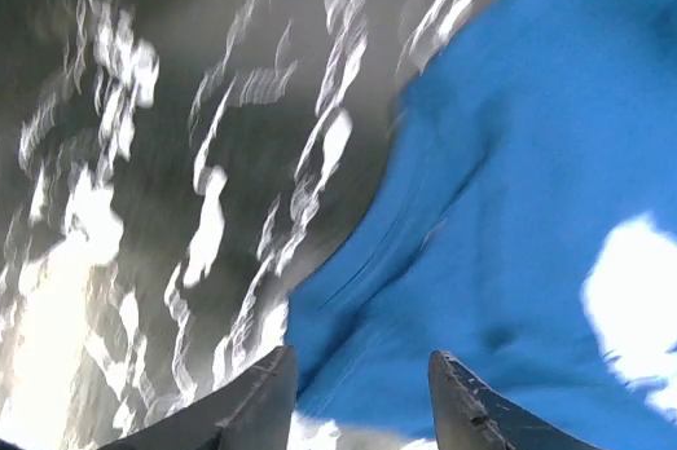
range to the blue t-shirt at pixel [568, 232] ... 33.8 centimeters
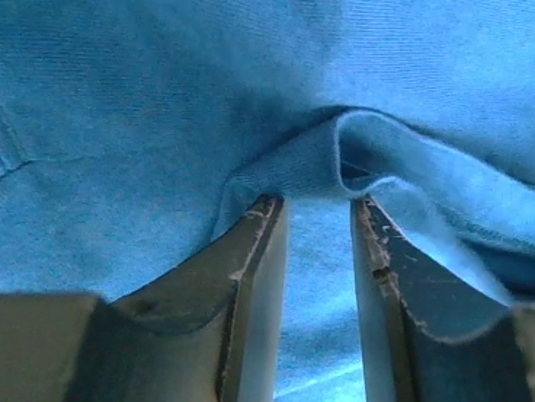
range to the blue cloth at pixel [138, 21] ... 10.8 centimeters
